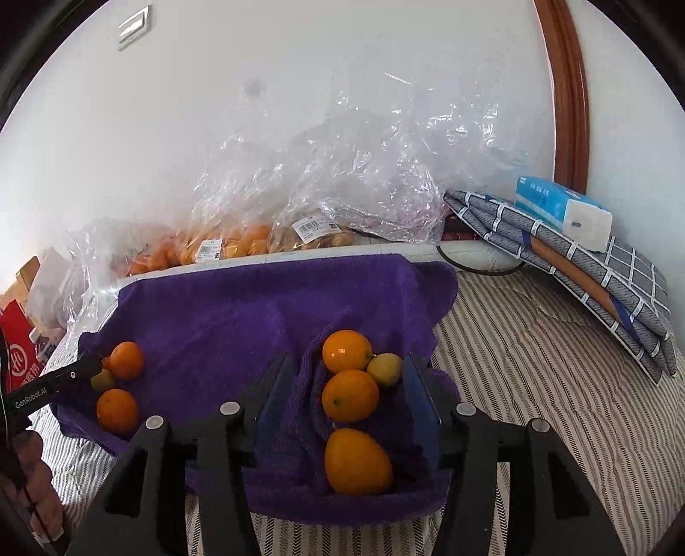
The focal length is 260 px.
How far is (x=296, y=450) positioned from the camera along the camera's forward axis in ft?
0.433

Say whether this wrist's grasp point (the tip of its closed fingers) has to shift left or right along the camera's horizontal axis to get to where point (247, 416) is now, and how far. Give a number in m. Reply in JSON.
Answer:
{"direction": "left", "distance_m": 0.033}

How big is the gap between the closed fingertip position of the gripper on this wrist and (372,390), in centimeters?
2.4

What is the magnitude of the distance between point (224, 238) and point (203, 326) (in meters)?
0.150

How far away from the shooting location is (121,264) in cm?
30.0

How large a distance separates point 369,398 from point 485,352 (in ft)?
0.355

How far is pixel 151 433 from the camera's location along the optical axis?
56 millimetres

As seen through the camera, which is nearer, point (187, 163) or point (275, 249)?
point (275, 249)

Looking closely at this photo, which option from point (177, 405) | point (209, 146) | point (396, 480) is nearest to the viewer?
point (396, 480)

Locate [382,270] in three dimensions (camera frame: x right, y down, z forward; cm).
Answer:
(3.1, -1.8, 23.5)

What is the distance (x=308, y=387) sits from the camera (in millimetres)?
164

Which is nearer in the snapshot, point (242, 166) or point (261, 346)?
point (261, 346)

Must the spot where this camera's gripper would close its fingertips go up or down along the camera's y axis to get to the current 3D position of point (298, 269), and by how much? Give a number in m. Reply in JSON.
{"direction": "up", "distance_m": 0.058}

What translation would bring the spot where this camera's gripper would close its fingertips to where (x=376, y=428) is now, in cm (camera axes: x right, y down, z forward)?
(1.6, 4.3, 0.8)

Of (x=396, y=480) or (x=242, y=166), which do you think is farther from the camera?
(x=242, y=166)

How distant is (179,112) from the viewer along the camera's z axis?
29.8 centimetres

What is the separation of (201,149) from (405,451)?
471 mm

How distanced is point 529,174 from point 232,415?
0.553m

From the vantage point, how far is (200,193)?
14.16 inches

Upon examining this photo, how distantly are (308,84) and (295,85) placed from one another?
0.77 inches

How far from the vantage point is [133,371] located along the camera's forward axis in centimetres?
17.5

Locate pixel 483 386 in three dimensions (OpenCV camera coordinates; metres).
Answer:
(0.095, 0.067, 0.158)

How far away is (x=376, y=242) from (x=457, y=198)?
109mm

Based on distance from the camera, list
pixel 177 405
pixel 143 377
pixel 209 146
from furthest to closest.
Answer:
1. pixel 209 146
2. pixel 143 377
3. pixel 177 405

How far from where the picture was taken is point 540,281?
0.243 m

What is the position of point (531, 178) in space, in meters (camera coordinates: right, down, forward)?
(0.271, -0.166, 0.295)

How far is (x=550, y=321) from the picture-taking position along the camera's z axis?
19.2 centimetres
